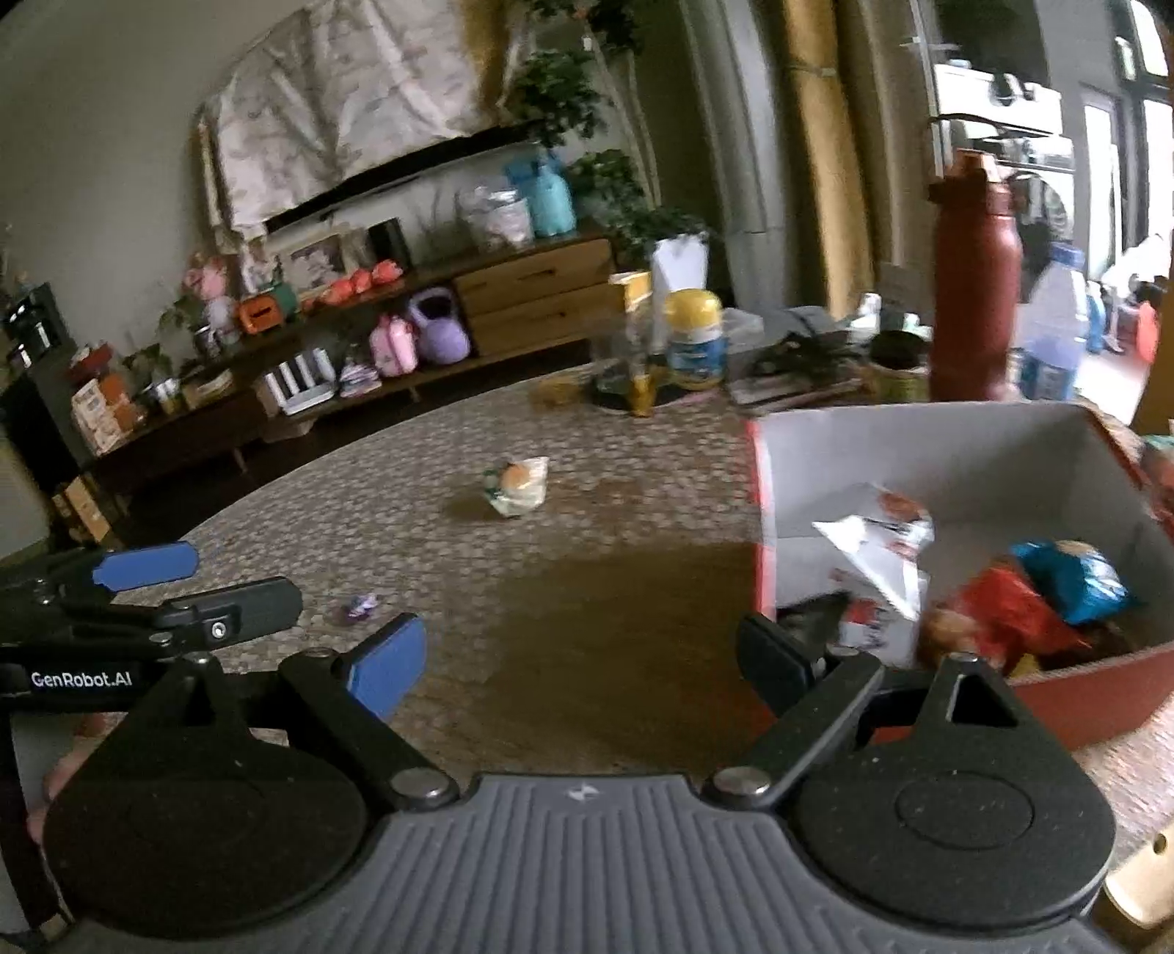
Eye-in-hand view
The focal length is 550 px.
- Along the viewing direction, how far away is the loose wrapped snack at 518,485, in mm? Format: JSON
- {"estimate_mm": 501}
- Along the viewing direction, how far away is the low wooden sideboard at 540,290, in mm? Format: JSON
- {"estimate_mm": 1646}
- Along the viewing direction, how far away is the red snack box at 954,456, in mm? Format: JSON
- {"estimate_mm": 327}
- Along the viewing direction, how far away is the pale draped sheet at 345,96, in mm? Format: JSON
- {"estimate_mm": 1347}
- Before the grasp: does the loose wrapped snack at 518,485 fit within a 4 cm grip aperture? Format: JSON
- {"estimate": false}
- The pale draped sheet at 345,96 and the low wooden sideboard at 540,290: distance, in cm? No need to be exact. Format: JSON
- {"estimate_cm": 98}
